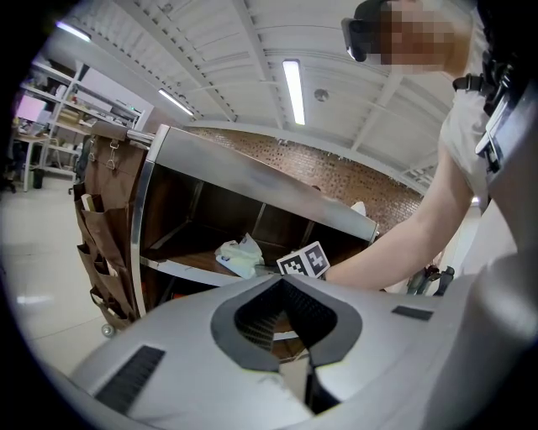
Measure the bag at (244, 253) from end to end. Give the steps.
Actual size ≈ 11.4 cm
Endpoints: (229, 269), (255, 243)
Size in pixels = √((255 - 229)² + (269 - 243)²) = 37 px
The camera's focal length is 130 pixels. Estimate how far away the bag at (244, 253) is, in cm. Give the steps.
Depth = focal length × actual size / size in pixels = 130 × 11.4 / 37 = 40.1 cm
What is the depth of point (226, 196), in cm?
62.8
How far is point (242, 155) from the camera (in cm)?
23.5
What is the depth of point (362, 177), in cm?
213.1
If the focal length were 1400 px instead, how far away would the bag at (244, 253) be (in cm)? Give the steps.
Depth = focal length × actual size / size in pixels = 1400 × 11.4 / 37 = 431.4 cm
